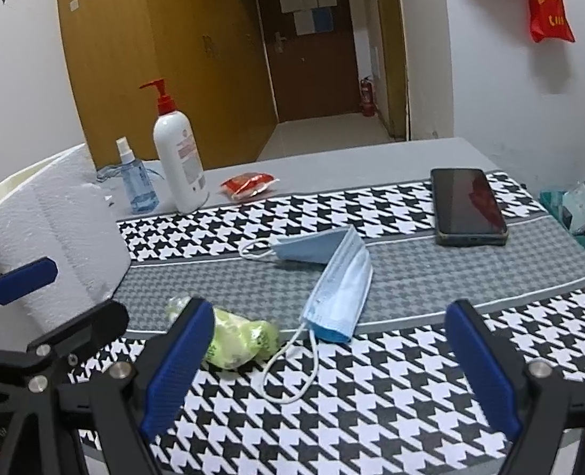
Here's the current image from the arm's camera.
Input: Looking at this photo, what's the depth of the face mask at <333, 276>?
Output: approx. 10 inches
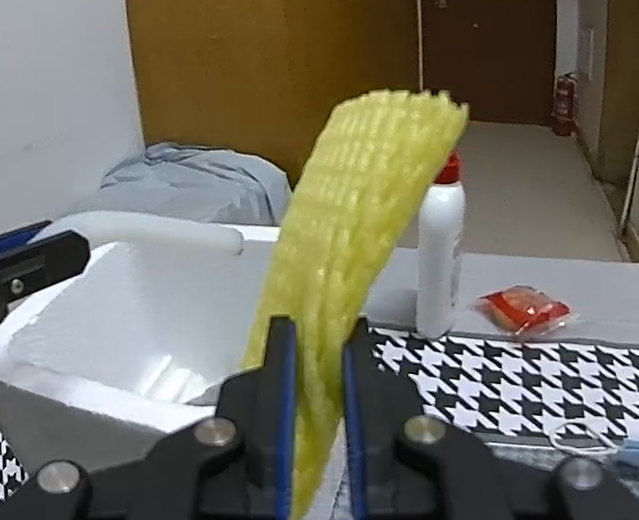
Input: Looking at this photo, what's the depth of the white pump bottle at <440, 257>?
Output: approx. 17 inches
